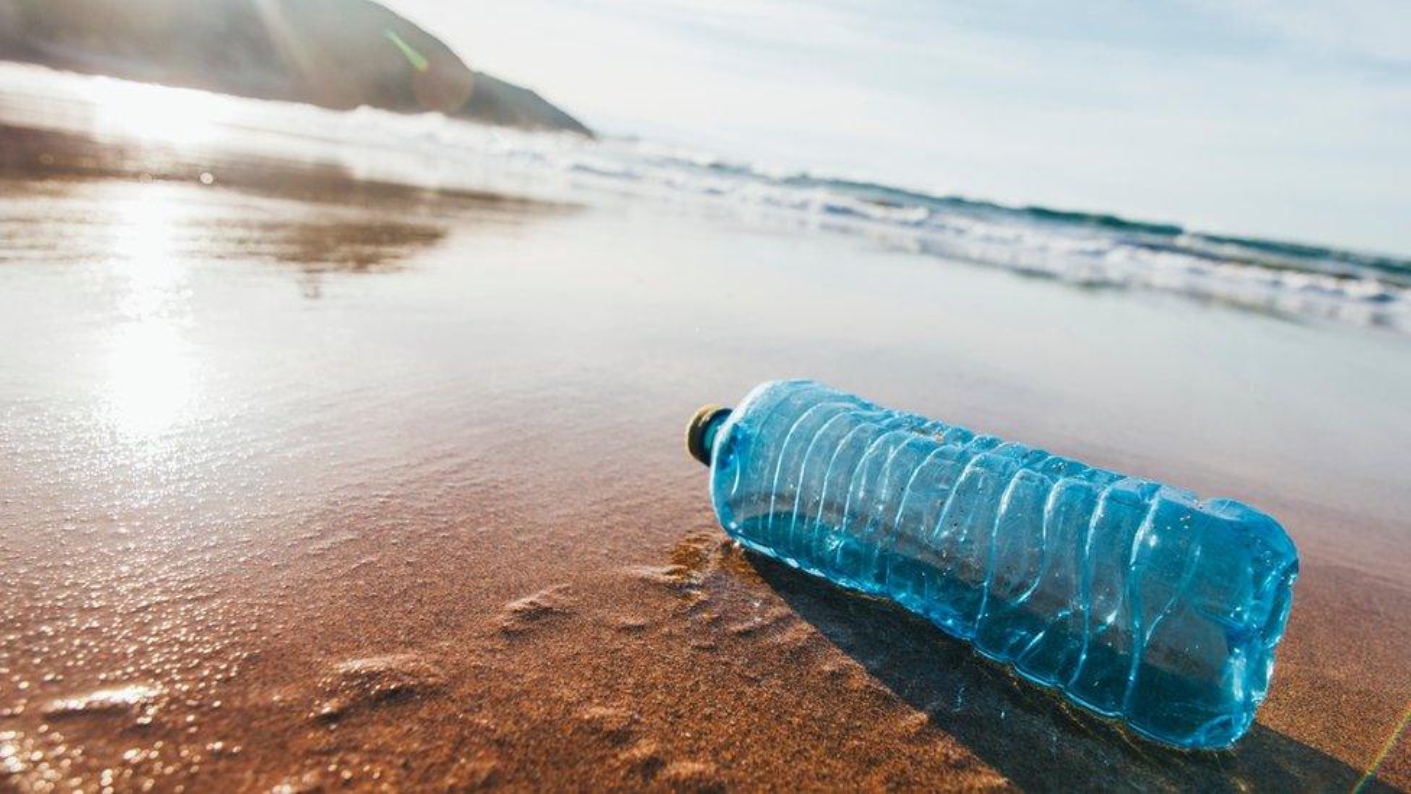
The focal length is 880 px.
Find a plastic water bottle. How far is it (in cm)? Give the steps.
Location: (1017, 554)
Edge pixels: (691, 428), (1272, 654)
Apparent size = sqrt((1272 - 691)**2 + (654 - 428)**2) = 623 px
Real size ~ 27.0 cm
Depth = focal length * real size / apparent size = 880 * 27.0 / 623 = 38.1 cm
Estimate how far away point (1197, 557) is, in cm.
34.3
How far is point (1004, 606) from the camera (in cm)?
37.5
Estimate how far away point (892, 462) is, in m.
0.43
